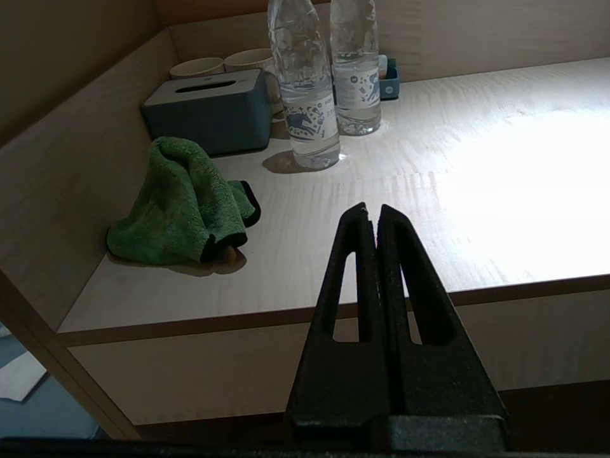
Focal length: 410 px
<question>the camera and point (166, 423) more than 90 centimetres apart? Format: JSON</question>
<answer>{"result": false}</answer>
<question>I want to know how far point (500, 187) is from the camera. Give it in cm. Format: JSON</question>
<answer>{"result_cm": 45.3}</answer>
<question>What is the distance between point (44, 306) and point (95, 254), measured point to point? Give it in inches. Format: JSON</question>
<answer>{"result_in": 3.6}</answer>
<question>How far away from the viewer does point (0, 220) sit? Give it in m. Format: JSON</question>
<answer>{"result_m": 0.342}</answer>
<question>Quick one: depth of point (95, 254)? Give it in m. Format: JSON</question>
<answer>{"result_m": 0.458}</answer>
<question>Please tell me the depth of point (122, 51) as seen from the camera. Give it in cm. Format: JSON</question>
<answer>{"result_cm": 58.9}</answer>
